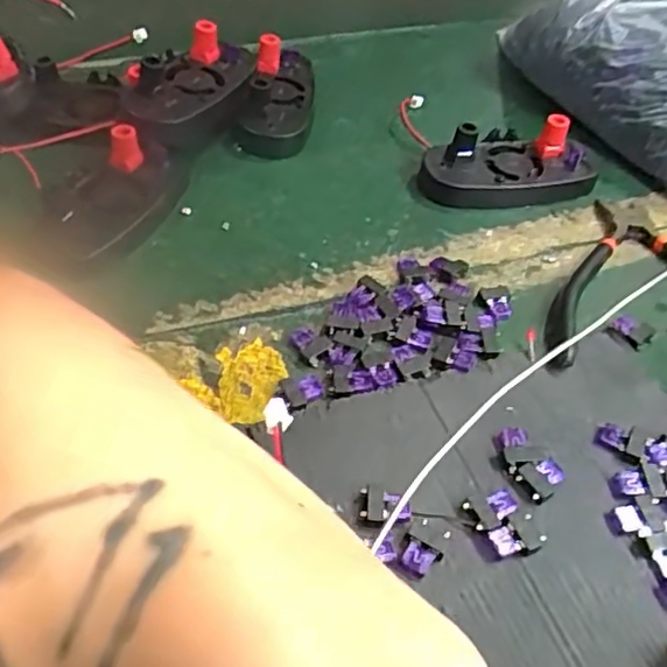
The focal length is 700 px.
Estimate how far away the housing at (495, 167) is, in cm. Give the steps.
Edges: (416, 182), (592, 162)
True span ≈ 11.1 cm
Apparent span = √((592 − 416)² + (182 − 162)²) = 177 px
Distance = focal length × true span / apparent span = 700 × 11.1 / 177 = 43.9 cm
